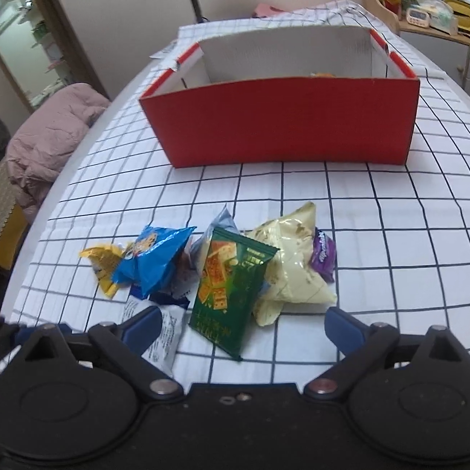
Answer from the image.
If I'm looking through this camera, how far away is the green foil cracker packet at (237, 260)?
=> Depth: 0.182m.
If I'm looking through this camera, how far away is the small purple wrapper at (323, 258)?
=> Depth: 0.201m.
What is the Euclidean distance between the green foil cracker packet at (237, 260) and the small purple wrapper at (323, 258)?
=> They're about 0.068m apart.
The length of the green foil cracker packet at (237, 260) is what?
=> Approximately 0.081m.
